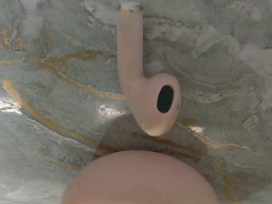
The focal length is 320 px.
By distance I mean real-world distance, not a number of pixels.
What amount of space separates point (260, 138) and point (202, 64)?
29 mm

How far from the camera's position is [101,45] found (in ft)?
0.268

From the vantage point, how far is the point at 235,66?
82 mm

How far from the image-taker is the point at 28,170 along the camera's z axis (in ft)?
0.337

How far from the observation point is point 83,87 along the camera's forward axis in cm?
8.8

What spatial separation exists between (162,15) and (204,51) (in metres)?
0.014

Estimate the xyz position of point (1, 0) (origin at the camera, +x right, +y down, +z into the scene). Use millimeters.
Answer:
(-34, -25, 78)

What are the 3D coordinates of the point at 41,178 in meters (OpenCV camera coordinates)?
(-0.032, 0.026, 0.104)

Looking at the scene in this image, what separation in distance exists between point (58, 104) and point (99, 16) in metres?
0.028

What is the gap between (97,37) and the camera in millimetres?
81

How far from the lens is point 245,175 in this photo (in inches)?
3.86

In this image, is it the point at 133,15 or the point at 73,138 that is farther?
the point at 73,138

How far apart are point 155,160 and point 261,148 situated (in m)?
0.032

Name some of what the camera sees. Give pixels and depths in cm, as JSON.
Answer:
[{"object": "stemmed earbud", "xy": [144, 85], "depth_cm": 7.8}]

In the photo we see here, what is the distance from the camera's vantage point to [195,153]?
0.095 m

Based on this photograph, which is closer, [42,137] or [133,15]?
[133,15]

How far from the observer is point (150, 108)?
0.246 feet
